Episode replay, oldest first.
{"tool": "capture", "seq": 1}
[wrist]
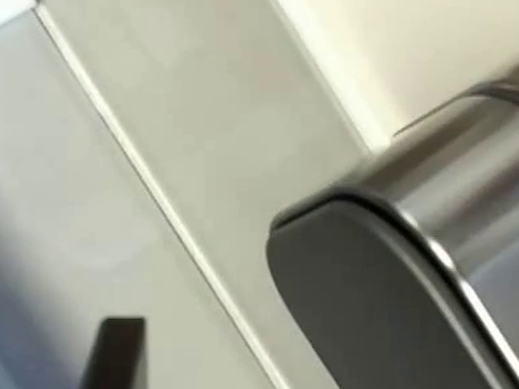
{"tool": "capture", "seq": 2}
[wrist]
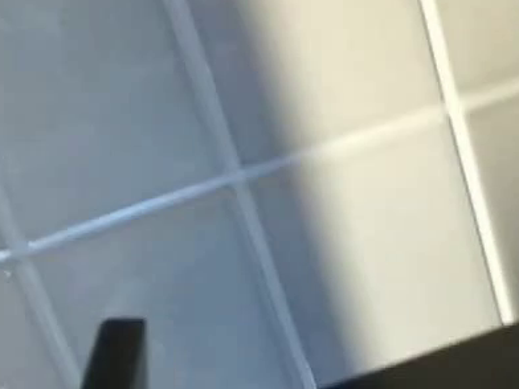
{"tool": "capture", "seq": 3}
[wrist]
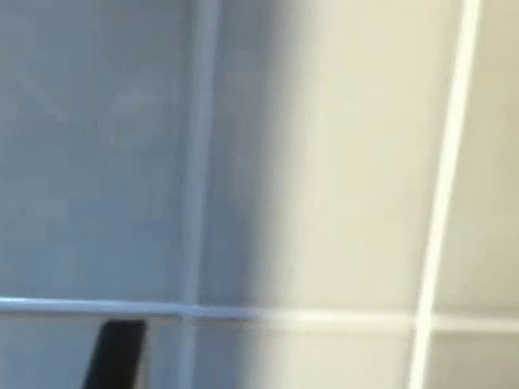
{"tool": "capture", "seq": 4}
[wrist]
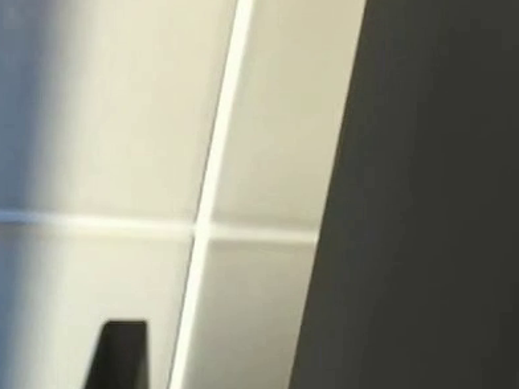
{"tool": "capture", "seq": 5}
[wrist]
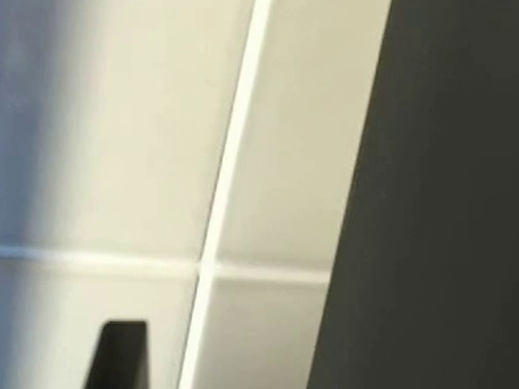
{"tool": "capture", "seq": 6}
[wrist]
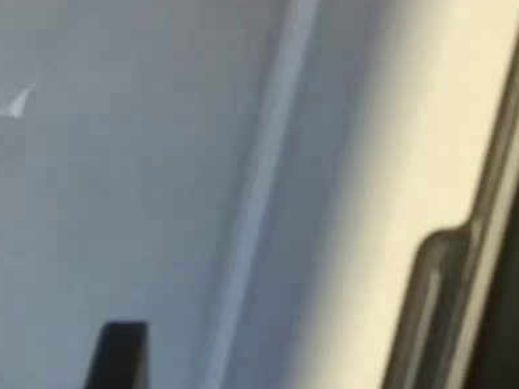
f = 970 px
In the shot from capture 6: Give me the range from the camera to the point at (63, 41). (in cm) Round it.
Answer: Somewhere near 28 centimeters.
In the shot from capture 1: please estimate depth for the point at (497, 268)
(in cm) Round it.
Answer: Close to 22 centimeters.
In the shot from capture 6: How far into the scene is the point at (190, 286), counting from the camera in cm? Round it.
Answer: About 30 centimeters.
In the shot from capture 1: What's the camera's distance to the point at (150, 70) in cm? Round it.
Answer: Roughly 45 centimeters.
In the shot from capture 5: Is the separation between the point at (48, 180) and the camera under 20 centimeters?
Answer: No.
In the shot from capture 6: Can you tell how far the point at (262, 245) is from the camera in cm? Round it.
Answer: Its depth is about 30 centimeters.
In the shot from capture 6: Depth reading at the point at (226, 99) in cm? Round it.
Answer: It's roughly 29 centimeters from the lens.
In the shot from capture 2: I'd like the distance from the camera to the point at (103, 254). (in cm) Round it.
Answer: That's 44 centimeters.
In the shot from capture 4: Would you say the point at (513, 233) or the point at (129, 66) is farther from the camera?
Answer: It's the point at (129, 66).
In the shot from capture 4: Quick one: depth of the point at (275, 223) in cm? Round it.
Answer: Depth: 45 centimeters.
